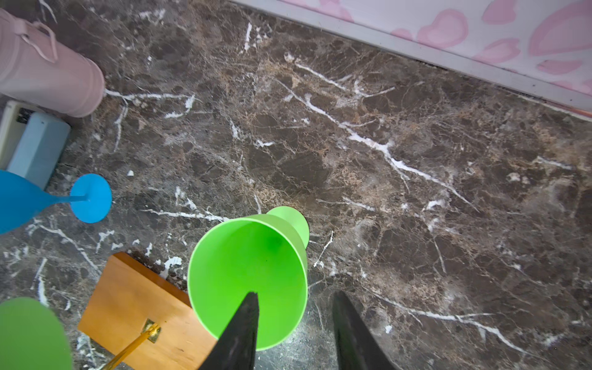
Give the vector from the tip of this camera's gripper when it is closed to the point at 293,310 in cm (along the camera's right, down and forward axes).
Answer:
(-0.1, 3.4, 5.7)

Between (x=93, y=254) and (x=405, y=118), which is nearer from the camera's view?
(x=405, y=118)

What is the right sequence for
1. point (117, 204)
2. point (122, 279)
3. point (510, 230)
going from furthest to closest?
point (117, 204) > point (122, 279) > point (510, 230)

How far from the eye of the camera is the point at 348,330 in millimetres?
70

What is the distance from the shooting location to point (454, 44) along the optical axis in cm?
28.9

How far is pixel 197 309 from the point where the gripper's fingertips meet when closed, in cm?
8.8

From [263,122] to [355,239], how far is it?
20.8 centimetres

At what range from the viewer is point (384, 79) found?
294 millimetres

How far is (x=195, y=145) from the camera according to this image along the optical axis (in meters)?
0.319

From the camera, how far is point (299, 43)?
1.007ft

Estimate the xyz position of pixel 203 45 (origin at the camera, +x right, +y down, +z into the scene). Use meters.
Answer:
(-0.141, -0.204, 0.321)

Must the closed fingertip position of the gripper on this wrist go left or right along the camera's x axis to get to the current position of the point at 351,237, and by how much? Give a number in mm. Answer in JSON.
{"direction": "right", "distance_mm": 81}

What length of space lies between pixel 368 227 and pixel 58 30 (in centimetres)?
58.3

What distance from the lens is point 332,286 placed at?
0.972 feet

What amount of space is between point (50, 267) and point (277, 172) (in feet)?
1.331

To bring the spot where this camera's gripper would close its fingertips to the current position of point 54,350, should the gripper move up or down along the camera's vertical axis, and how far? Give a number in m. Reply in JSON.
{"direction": "down", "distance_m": 0.048}

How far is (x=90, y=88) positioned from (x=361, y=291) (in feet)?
1.618

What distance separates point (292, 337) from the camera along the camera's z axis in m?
0.301

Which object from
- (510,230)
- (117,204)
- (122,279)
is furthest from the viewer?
(117,204)

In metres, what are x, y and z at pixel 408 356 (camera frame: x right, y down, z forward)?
(0.159, 0.219, 0.285)

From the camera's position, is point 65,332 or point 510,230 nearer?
point 510,230

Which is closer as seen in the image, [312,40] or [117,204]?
[312,40]

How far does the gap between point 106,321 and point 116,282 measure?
5.7cm

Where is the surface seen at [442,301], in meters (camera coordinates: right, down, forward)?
(0.203, 0.147, 0.282)

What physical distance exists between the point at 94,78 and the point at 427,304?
582 mm

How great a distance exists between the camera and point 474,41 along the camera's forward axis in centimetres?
27.5

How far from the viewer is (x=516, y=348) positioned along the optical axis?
0.895 feet
